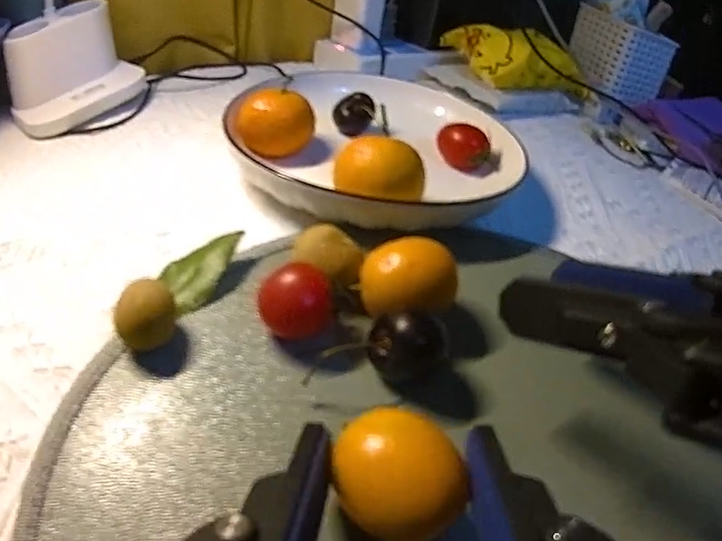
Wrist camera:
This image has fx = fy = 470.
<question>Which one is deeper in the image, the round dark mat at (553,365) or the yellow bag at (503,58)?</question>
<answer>the yellow bag</answer>
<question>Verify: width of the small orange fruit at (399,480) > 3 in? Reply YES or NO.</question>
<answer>NO</answer>
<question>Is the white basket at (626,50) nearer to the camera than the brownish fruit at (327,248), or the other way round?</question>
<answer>the brownish fruit</answer>
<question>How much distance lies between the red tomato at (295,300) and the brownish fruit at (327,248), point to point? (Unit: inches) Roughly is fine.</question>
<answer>about 1 in</answer>
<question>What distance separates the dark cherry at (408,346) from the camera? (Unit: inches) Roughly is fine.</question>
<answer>about 6 in</answer>
